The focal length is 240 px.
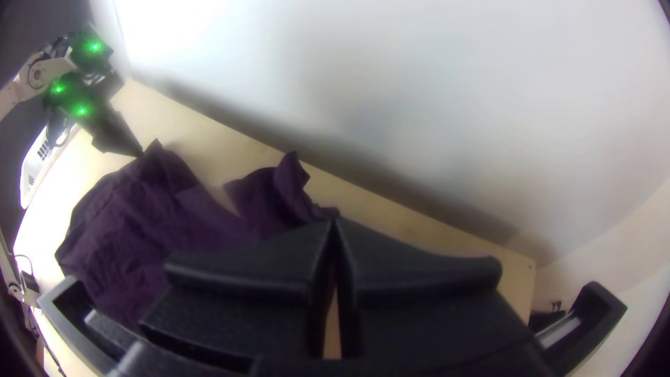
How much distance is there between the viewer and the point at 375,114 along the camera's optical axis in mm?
414

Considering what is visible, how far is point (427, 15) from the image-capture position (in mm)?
253

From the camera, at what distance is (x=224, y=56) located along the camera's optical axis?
0.455 metres

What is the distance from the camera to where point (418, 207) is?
56.2 cm

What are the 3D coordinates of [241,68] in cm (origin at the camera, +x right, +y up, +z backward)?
(-20.5, 19.8, -46.4)

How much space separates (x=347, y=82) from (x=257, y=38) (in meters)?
0.192

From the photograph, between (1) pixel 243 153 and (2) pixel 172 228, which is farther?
(1) pixel 243 153

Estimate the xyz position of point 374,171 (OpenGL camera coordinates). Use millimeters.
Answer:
(86, -25, -530)

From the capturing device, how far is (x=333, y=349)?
0.237 m

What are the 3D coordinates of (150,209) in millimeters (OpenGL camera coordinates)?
(-304, -80, -301)

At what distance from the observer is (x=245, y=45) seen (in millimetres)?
411

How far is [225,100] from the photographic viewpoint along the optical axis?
569mm

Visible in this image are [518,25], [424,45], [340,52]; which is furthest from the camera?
[340,52]

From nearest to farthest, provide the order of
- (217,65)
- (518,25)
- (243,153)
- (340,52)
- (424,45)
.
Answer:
(518,25) → (424,45) → (340,52) → (243,153) → (217,65)

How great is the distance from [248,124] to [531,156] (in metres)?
0.650

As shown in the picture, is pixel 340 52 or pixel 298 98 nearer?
pixel 340 52

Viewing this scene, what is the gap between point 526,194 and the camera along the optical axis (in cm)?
37.8

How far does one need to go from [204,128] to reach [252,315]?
490 mm

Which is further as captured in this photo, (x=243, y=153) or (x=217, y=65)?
(x=217, y=65)

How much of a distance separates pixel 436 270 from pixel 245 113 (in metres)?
0.605

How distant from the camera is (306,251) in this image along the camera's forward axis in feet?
0.193

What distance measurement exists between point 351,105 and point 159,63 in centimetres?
65.7

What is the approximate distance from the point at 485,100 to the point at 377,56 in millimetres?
176
